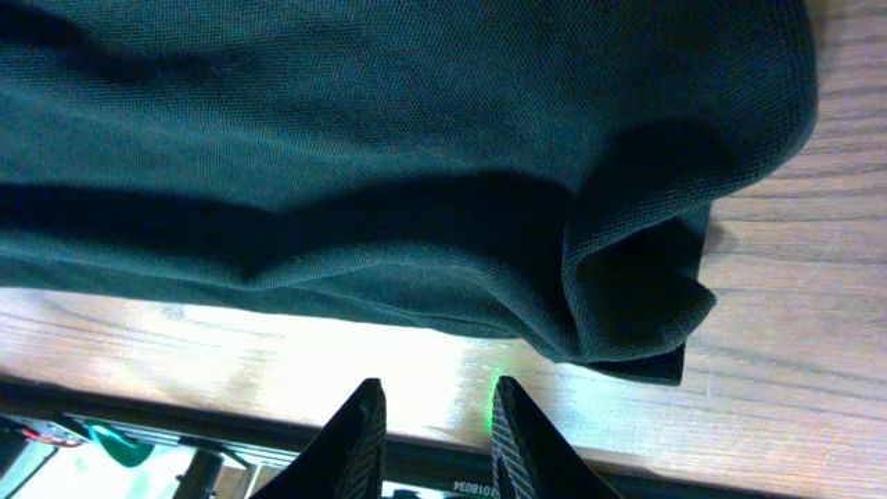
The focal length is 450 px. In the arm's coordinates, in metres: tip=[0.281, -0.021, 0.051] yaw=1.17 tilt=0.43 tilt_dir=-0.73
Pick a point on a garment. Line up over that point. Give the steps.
Garment: at (445, 167)
Where the gripper would land: (464, 250)
Offset right in the picture ≈ -0.007 m
Offset up in the picture ≈ 0.014 m
Picture right, in the arm's axes = (cos(yaw), sin(yaw)) = (cos(1.17), sin(1.17)) = (0.390, 0.921)
Picture up, in the arm's axes = (-sin(yaw), cos(yaw)) = (-0.921, 0.390)
Move = offset right * picture right + offset up * picture up = -0.007 * (0.390, 0.921) + 0.014 * (-0.921, 0.390) = (-0.016, -0.001) m
New position = tip + move = (0.281, -0.021) + (-0.016, -0.001) = (0.265, -0.022) m
Length of the move = sqrt((-0.016)^2 + (-0.001)^2) = 0.016 m
Already lined up (within 0.02 m)? 0.016 < 0.02, so yes
